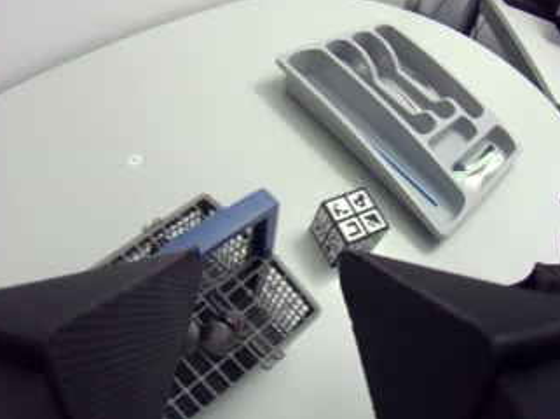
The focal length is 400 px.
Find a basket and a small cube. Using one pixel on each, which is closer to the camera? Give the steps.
Basket: at (248, 283), depth ≈ 31.1 cm
Small cube: at (349, 227), depth ≈ 41.8 cm
Depths: 31.1 < 41.8
Closer: basket
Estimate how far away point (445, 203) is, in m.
0.525
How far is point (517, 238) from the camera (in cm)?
50.6
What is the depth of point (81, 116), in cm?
54.2
